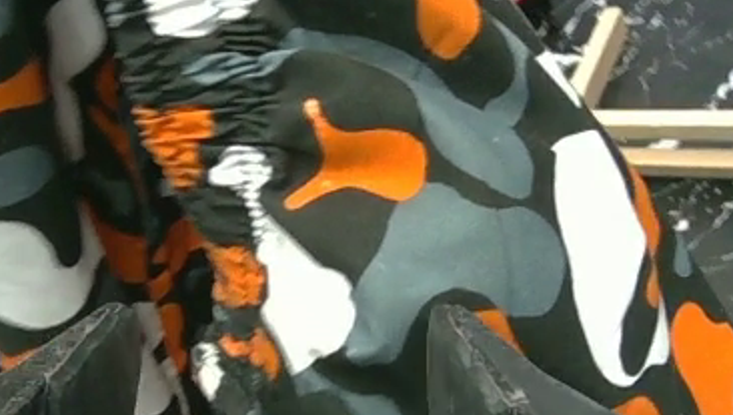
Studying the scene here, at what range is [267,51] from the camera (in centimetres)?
15.8

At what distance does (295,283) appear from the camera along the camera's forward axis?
0.491 feet

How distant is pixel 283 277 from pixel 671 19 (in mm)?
554

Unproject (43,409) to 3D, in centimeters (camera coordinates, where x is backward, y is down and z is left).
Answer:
(-9.6, 2.3, 3.7)

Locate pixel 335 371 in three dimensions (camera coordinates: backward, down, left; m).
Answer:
(-0.147, 0.028, 0.005)

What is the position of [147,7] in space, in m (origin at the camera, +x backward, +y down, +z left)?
(-0.155, -0.036, 0.040)

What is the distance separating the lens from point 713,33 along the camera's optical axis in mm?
603

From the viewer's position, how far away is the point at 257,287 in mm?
151

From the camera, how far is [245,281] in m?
0.15

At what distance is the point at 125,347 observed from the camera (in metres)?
0.14

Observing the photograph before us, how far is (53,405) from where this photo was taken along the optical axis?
98mm

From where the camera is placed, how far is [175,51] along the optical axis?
0.512 ft

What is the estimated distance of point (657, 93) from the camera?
58.7 centimetres
